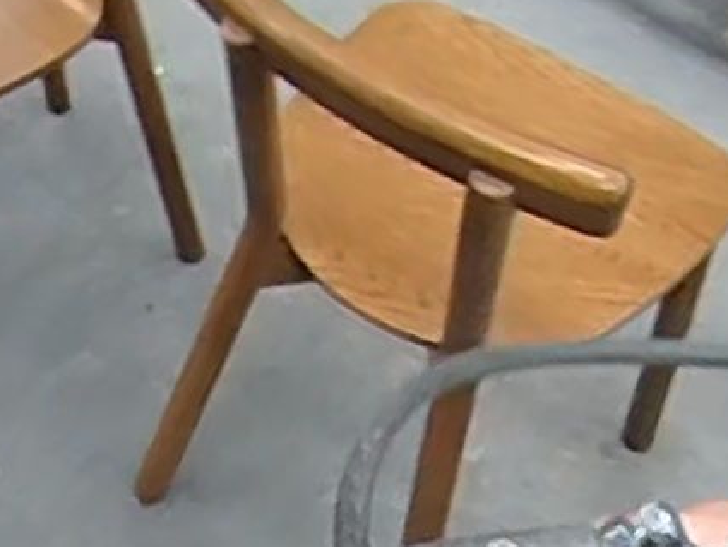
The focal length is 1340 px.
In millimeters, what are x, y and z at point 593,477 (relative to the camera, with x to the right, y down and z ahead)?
(269, 240, 1683)

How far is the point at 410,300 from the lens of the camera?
1.26m

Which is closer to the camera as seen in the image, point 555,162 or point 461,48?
point 555,162

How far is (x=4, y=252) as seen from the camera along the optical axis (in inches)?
68.89

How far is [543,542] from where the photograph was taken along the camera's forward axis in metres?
0.31

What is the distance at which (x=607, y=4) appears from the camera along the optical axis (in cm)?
232.2

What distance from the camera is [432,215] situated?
1310 mm

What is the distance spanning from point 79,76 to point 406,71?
0.66m

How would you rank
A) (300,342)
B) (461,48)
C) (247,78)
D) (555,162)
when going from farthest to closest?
(300,342)
(461,48)
(247,78)
(555,162)

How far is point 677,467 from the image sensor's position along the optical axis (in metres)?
1.70

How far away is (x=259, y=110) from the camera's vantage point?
110.9 cm

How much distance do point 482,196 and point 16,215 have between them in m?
1.02

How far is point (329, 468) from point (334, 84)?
787mm

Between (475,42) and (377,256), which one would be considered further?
(475,42)

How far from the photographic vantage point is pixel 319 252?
4.227 ft

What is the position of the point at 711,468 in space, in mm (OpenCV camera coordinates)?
(412, 230, 1714)

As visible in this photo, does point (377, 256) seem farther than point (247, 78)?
Yes

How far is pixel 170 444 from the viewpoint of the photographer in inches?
60.82

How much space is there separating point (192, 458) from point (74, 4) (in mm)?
564

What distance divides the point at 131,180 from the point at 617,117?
81.2 centimetres

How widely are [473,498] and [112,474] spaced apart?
16.99 inches

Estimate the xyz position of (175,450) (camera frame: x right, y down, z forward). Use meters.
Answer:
(-0.218, 0.203, 1.559)

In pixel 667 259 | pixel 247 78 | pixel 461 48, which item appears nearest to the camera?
pixel 247 78
